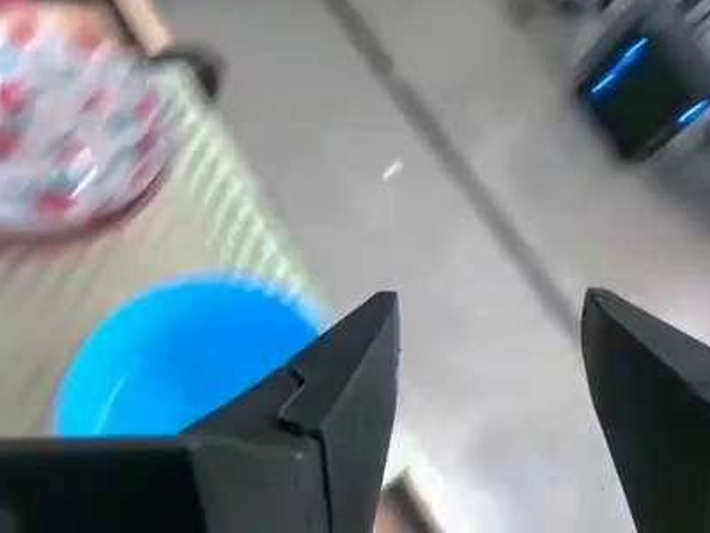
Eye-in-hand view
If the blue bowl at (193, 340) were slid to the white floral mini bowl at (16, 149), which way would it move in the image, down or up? up
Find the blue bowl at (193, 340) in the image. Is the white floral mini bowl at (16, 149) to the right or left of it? left
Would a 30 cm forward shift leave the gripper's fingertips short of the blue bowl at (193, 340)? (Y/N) N
